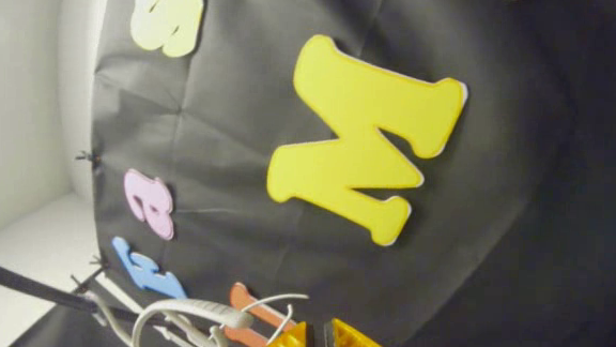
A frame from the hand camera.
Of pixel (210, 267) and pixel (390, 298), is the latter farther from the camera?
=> no
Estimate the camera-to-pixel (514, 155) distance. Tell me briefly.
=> Pixel (514, 155) has a depth from the camera of 0.444 meters.
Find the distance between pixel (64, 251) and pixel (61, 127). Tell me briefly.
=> The segment joining pixel (64, 251) and pixel (61, 127) has a length of 0.983 meters.
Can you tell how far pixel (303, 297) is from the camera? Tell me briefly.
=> From where the picture was taken, pixel (303, 297) is about 0.731 meters away.
